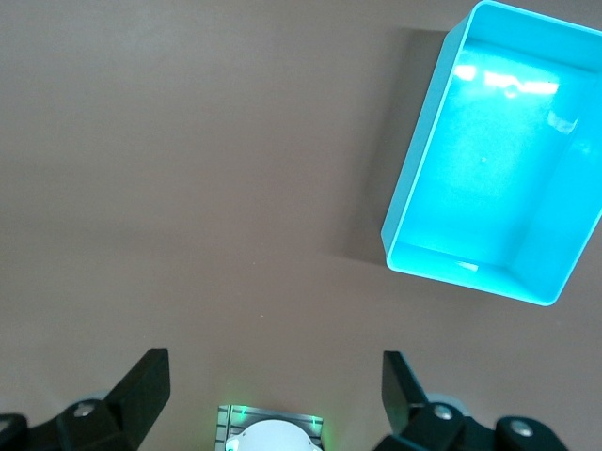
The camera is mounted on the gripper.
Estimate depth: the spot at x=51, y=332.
626 mm
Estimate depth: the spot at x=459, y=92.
505 mm
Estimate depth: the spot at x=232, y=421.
680 mm
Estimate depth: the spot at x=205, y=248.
577 mm
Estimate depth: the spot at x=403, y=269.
483 mm
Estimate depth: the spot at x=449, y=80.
406 mm
